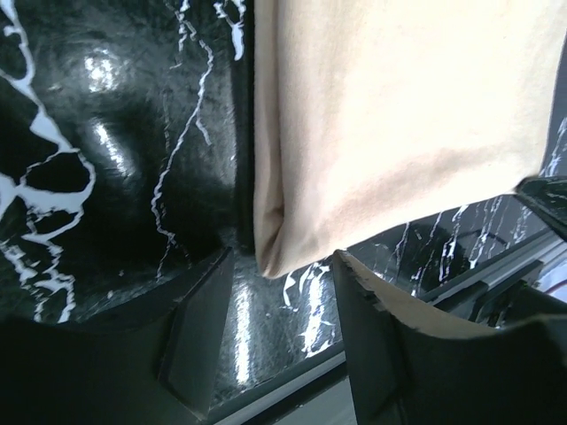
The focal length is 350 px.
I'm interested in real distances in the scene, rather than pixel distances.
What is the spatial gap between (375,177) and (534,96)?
0.152m

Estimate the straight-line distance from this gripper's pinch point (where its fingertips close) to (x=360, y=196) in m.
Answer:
0.054

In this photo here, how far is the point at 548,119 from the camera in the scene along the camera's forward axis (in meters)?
0.247

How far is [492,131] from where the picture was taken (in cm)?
22.6

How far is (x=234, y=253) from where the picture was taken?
15.5 cm

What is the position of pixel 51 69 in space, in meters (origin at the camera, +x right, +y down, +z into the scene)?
(-0.064, -0.040, 0.093)

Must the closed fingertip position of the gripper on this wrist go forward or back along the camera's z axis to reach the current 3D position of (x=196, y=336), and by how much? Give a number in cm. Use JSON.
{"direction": "back", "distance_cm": 5.5}

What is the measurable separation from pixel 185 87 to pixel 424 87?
0.380 ft

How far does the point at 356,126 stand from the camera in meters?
0.153

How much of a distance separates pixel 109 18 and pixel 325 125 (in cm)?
8.2

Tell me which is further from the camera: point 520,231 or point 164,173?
point 520,231

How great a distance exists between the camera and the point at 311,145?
14.0cm

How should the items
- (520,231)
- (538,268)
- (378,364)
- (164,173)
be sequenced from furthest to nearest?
(538,268)
(520,231)
(164,173)
(378,364)

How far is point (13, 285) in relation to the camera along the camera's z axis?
0.349ft

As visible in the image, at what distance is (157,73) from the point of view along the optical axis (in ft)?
0.359

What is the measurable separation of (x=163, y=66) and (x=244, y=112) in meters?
0.034

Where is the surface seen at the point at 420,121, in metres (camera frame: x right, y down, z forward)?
(0.070, -0.048, 0.176)

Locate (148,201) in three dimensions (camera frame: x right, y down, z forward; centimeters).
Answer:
(-4.9, -0.5, 12.3)

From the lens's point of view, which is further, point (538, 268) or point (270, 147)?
point (538, 268)

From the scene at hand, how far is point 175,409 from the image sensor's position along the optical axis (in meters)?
0.079

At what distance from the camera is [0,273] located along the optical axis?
4.06 inches

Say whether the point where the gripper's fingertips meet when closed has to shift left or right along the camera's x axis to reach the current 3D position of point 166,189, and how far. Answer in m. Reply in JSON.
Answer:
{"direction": "left", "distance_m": 0.041}

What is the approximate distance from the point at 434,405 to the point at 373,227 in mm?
131

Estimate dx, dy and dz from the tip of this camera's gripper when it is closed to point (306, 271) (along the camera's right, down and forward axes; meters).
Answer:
(0.014, 0.011, 0.042)

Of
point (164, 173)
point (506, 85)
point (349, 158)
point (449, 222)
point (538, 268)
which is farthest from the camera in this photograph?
point (538, 268)

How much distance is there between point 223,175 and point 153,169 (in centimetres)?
2.8

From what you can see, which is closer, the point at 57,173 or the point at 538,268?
the point at 57,173
